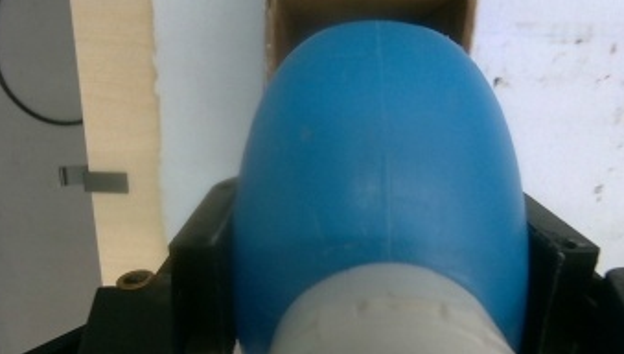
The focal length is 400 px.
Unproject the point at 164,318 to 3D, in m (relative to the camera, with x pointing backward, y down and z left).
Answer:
(-0.061, 0.022, 0.023)

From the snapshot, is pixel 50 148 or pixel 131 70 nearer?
pixel 131 70

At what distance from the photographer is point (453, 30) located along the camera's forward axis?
0.683 feet

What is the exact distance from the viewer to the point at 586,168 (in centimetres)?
36.6

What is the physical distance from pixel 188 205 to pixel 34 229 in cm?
98.3

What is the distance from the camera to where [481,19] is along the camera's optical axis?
13.56 inches

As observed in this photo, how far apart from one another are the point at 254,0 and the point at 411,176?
0.335 m

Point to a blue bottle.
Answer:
(380, 183)

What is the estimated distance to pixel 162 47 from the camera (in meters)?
0.373

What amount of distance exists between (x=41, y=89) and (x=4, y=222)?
1.308ft

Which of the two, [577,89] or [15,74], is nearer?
[577,89]

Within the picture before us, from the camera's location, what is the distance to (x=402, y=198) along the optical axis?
6.9 cm

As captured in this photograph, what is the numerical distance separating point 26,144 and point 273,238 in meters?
1.252

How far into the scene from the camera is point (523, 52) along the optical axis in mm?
348

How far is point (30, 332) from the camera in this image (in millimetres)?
1200

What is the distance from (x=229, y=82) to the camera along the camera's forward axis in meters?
0.374

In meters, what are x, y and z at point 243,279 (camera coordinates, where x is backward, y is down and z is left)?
(-0.077, 0.020, 0.013)

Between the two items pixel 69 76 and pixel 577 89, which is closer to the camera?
pixel 577 89
